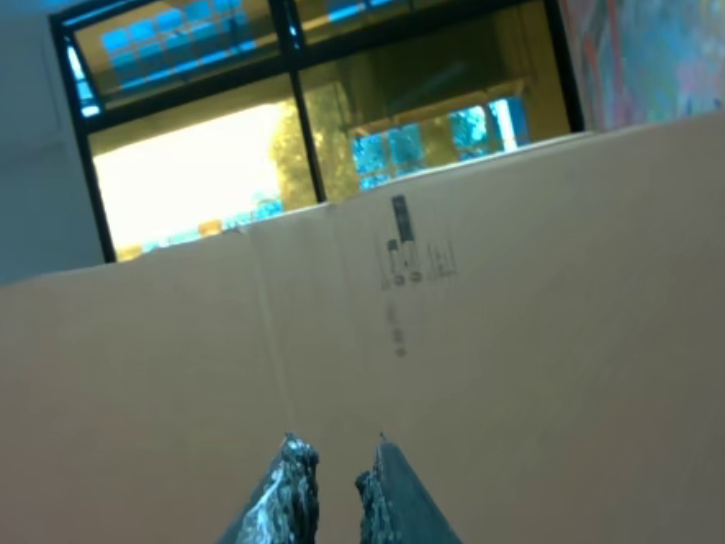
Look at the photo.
Depth reading at the surface at (465, 195)?
73.8 cm

how far apart the surface at (270, 397) and the surface at (465, 195)
42.0 cm

Taking depth into account, what's the distance between the surface at (61, 200) and the surface at (205, 27)?
126.4 cm

nearer the camera? the surface at (102, 297) or the surface at (457, 430)
the surface at (457, 430)

Kindly provide the distance between the surface at (139, 41) and the surface at (102, 297).
259.7 cm

Depth estimate for the surface at (61, 200), please.
295.2 cm

Which is nearest the camera out of the surface at (205, 27) and the surface at (270, 397)?
the surface at (270, 397)

Looking at this photo, what's the depth of the surface at (139, 41)?
294.8 cm

